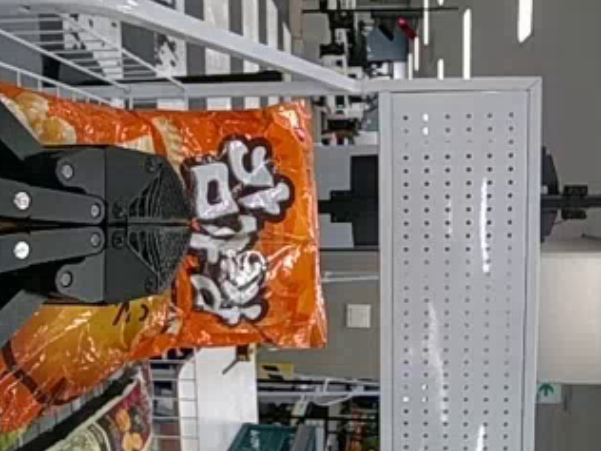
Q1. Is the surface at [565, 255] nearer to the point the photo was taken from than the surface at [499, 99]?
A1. No.

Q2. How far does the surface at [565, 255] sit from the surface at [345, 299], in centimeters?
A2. Approximately 114.5 cm.

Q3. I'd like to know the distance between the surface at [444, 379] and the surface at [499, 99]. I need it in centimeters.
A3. Approximately 34.7 cm.

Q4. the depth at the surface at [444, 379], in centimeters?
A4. Approximately 50.6 cm.

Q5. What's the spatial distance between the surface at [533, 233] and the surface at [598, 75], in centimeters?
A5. Approximately 277.1 cm.

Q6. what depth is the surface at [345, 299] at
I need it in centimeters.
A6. Approximately 220.5 cm.

